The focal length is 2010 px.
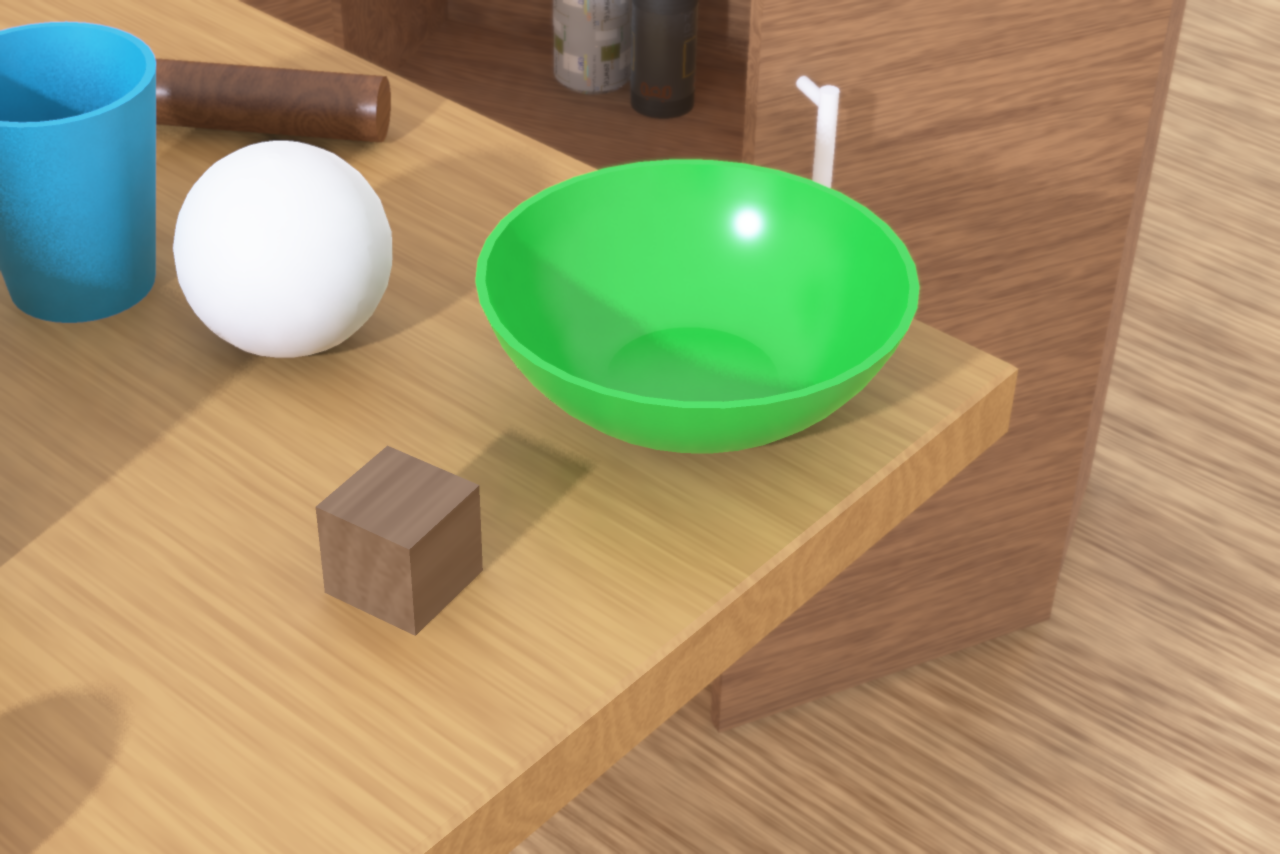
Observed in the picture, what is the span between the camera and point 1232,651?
1557mm

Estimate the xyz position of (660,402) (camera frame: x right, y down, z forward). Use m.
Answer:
(0.006, -0.007, 0.562)

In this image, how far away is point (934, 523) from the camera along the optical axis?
4.739ft

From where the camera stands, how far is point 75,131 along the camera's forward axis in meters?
0.61

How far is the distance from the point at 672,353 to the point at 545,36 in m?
1.06

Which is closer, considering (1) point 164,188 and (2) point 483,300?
(2) point 483,300

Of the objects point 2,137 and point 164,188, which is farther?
point 164,188

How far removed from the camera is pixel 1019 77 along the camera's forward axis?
1230 millimetres

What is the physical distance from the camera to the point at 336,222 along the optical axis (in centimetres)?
61.0

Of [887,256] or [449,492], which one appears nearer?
[449,492]

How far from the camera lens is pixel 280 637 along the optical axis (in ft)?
1.80

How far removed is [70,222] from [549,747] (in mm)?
242

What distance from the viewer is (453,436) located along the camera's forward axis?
2.028 ft

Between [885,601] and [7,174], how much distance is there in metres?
0.95

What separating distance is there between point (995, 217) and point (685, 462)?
72.8cm

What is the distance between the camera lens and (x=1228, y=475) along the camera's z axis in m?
1.73

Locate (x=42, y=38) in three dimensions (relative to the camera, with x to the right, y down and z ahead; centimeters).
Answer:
(-19.5, -12.7, 65.7)
